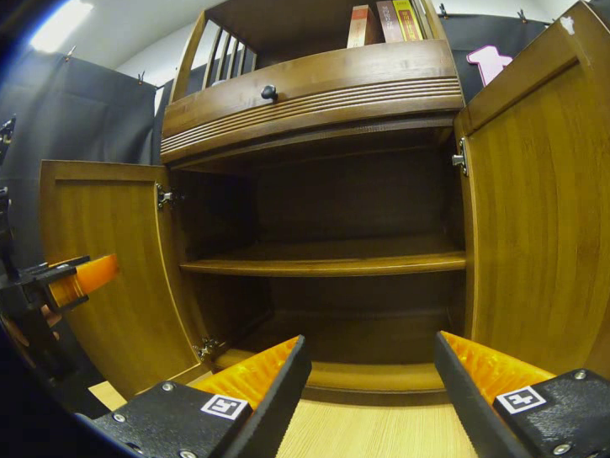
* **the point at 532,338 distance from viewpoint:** 15 centimetres
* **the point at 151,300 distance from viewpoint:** 47 centimetres
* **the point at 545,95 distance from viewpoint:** 10 centimetres
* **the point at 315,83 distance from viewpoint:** 36 centimetres
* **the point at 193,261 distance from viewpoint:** 59 centimetres
